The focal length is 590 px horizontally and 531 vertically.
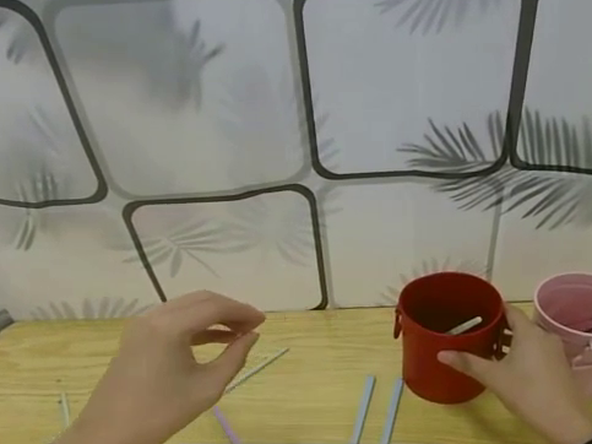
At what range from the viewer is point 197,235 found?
0.632 meters

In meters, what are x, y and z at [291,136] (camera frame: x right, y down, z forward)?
(-0.003, -0.088, 0.573)

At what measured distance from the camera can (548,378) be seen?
0.430 meters

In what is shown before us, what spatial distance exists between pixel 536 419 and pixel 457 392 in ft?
0.441

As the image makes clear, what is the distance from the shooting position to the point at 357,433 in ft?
1.763

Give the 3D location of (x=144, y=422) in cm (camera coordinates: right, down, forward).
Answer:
(-9.1, 13.4, 35.3)

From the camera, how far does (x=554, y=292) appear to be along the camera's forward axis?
0.560m

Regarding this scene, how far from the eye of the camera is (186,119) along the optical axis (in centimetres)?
55.1

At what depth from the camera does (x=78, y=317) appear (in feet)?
2.412

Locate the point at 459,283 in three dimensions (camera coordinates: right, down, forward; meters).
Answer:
(0.153, 0.064, 0.536)

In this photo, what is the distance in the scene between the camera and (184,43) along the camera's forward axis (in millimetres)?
516

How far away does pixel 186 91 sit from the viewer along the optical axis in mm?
538

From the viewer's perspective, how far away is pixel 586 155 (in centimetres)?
56.0
